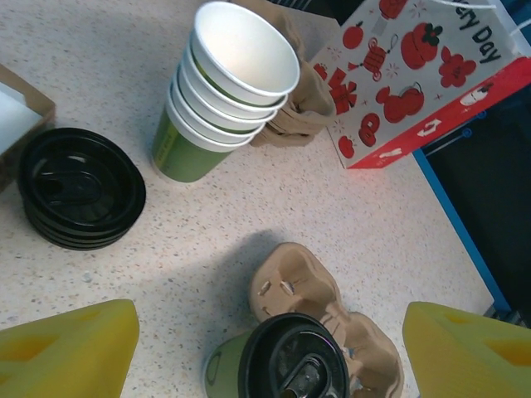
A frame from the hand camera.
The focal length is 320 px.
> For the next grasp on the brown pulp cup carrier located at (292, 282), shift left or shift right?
right
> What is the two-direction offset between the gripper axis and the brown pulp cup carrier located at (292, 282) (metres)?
0.026 right; 0.185 down
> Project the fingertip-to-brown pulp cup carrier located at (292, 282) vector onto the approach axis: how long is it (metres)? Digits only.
0.224
